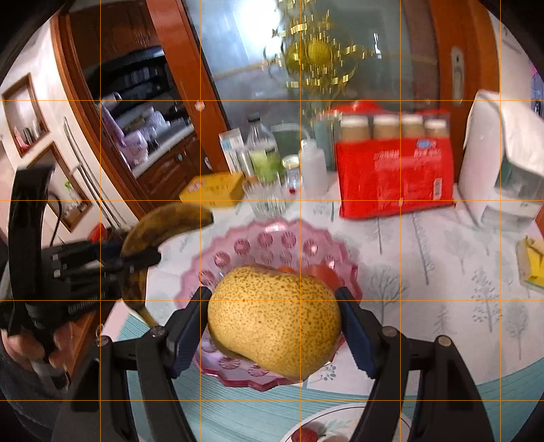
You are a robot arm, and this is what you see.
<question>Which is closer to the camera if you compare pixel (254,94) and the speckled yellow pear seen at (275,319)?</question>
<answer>speckled yellow pear seen at (275,319)</answer>
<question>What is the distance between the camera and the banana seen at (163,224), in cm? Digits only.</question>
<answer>17.4</answer>
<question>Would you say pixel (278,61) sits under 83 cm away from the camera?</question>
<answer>Yes.</answer>
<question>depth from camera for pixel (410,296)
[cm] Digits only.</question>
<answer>27.3</answer>
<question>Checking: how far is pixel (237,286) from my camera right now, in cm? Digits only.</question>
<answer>9.8</answer>
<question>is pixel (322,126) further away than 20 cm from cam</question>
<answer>Yes.</answer>
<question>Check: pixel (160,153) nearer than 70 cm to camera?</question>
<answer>No.</answer>
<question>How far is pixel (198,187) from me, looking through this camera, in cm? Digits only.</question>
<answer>57.0</answer>
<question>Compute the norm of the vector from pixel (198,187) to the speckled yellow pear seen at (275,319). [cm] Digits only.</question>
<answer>56.0</answer>
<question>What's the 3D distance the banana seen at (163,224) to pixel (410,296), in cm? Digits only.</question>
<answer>35.5</answer>
